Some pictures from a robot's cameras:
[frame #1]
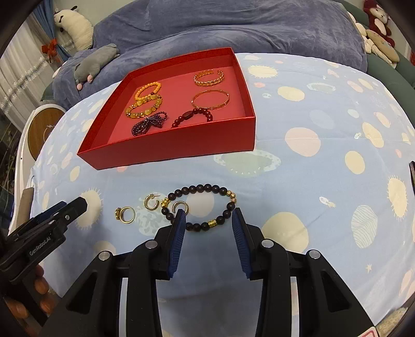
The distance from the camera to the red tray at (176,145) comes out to 16.6 cm.
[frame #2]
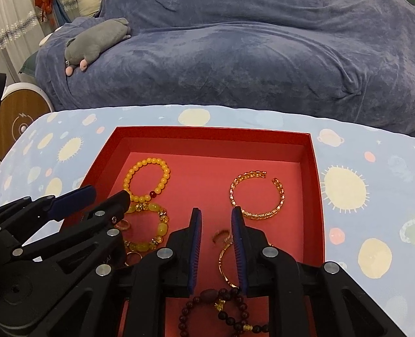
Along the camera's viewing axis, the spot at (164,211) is 21.1 cm out.
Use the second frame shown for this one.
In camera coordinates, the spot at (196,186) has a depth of 22.9 cm.
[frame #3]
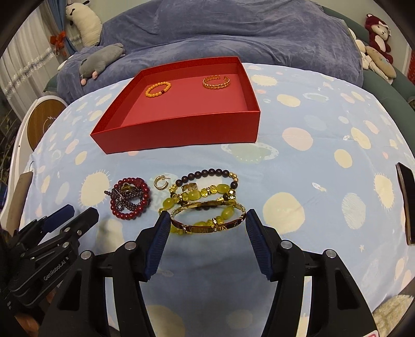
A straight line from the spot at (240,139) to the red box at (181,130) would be 7.4 cm long.
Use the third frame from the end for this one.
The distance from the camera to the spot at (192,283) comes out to 12.1 cm.
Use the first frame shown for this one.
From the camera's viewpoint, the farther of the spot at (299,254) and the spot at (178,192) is the spot at (178,192).
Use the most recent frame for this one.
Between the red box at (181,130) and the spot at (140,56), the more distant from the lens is the spot at (140,56).
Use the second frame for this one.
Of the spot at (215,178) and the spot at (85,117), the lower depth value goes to the spot at (215,178).
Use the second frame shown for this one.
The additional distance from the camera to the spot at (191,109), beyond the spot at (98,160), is 10.5 cm.
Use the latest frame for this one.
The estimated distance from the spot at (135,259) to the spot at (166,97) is 31.2 cm.
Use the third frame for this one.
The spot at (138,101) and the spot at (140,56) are 83.2 cm apart.
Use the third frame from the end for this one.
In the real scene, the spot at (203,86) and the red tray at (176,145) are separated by 16.0 cm, point to point.
